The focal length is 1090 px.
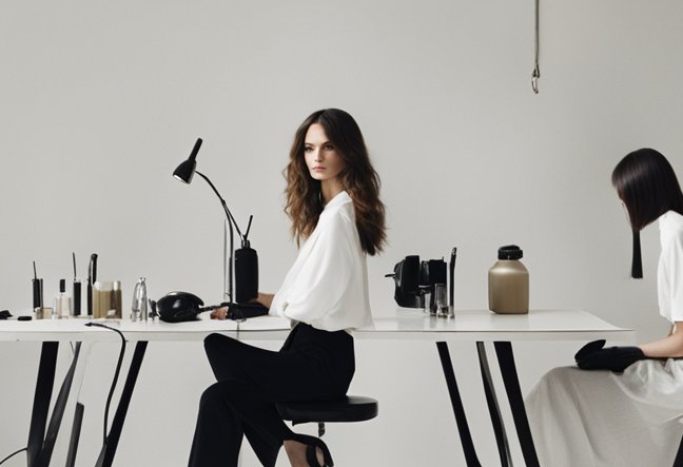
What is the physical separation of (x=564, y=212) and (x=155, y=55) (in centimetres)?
178

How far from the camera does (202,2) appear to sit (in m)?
4.44

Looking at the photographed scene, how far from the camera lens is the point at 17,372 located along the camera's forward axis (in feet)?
14.7

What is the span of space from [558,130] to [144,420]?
80.9 inches

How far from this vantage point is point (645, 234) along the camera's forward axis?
175 inches

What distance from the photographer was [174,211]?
4.44 meters

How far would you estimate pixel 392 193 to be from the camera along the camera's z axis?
4.41 meters

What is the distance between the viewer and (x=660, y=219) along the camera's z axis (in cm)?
348

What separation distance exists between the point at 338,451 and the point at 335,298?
4.63 feet

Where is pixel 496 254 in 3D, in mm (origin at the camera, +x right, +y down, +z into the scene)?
(619, 83, 4356)

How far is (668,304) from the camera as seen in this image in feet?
11.3

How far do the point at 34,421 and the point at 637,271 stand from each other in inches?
80.9

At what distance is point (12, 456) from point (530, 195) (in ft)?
7.77

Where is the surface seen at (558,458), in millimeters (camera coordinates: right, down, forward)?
(672, 695, 3415)

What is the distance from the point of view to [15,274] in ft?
14.6

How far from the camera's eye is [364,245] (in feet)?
11.3

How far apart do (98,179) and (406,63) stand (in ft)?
4.40

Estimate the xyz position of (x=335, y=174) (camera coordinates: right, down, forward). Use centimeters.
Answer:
(-2, -19, 342)
